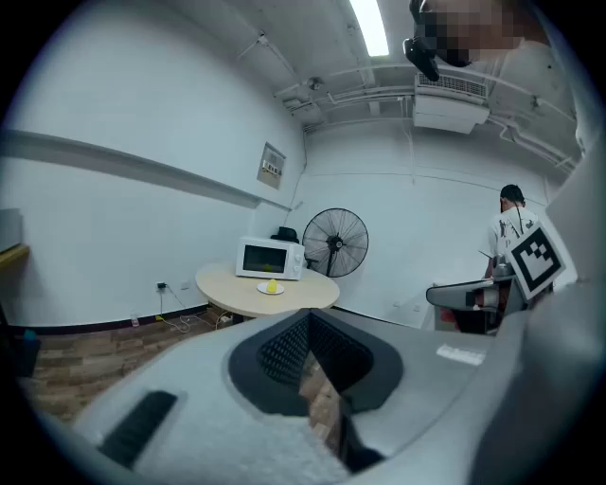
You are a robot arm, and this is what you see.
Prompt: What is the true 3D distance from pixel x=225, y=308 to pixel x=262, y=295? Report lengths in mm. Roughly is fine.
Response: 199 mm.

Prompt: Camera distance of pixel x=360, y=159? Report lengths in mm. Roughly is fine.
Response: 1928 mm.

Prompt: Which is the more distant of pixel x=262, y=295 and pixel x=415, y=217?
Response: Pixel x=415, y=217.

